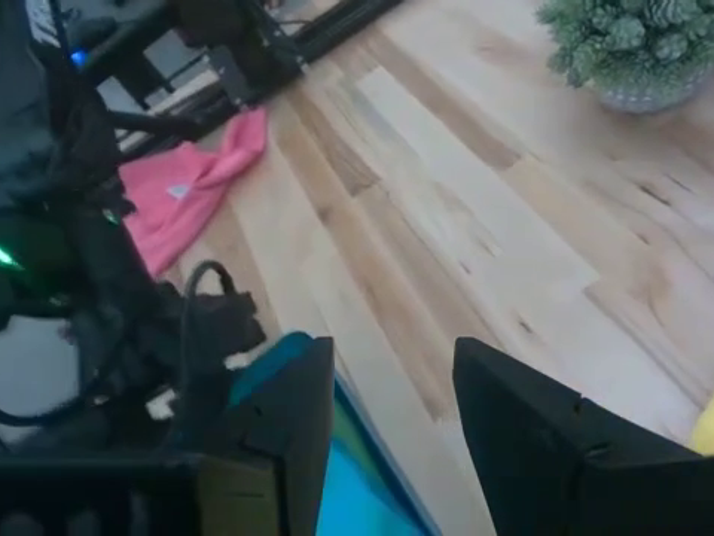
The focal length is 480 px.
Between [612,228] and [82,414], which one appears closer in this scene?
[82,414]

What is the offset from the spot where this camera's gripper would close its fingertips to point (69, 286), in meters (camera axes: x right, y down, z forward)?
(-0.175, -0.009, 0.166)

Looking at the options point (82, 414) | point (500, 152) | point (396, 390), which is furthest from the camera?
point (500, 152)

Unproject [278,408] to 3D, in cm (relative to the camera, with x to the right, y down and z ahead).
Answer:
(-1.1, 2.0, 7.0)

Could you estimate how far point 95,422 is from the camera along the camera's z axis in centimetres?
25.5

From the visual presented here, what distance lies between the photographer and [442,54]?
0.612 meters

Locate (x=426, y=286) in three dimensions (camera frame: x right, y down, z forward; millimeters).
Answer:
(63, 17, 444)

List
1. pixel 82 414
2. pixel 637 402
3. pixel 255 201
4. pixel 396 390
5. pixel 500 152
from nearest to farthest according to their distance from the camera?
1. pixel 82 414
2. pixel 637 402
3. pixel 396 390
4. pixel 500 152
5. pixel 255 201

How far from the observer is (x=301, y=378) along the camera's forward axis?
8.1 centimetres

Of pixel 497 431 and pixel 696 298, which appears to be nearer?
pixel 497 431

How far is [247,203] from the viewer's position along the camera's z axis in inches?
23.81

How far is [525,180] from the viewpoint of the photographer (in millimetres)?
462

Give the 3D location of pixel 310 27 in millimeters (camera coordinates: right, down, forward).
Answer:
(-73, -369, 741)

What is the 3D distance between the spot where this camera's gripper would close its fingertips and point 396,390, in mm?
305

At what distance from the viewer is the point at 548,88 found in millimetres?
512

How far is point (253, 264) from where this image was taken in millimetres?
545

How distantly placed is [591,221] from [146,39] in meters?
0.917

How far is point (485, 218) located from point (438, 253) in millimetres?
56

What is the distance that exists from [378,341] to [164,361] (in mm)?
195

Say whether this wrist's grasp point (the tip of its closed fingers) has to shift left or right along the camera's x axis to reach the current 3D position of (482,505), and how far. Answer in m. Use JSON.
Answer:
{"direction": "right", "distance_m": 0.078}

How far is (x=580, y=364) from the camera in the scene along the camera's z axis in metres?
0.358

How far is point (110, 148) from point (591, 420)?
0.318m

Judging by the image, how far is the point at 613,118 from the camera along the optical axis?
1.514 ft

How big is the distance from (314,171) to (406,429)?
33.2cm

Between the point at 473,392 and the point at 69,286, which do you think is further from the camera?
the point at 69,286

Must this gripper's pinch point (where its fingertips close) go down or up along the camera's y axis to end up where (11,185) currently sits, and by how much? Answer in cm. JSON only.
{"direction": "up", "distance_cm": 6.6}

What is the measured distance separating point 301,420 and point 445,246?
0.403 metres
